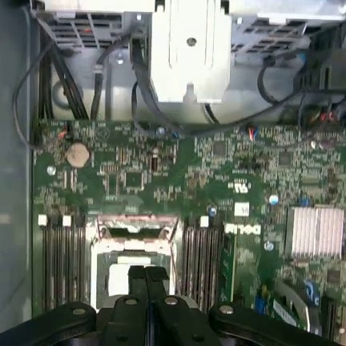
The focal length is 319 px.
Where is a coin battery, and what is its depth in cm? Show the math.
Position in the image: (78, 153)
Endpoints: (69, 163), (86, 146)
Span in pixels = sqrt((86 - 69)**2 + (163 - 146)**2) = 24 px
Real span ~ 2.0 cm
Distance = focal length * real span / span in pixels = 319 * 2.0 / 24 = 26.6 cm
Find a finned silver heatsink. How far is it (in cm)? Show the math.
Position in the image: (318, 230)
Endpoints: (291, 230), (343, 232)
Span in pixels = sqrt((343 - 291)**2 + (232 - 230)**2) = 52 px
Real span ~ 4.6 cm
Distance = focal length * real span / span in pixels = 319 * 4.6 / 52 = 28.2 cm
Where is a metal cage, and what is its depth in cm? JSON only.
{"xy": [192, 33], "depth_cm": 19.1}
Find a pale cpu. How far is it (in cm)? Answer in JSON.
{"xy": [118, 275], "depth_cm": 27.7}
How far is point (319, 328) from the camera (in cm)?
21.9
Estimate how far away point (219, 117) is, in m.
0.29
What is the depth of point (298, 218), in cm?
27.3
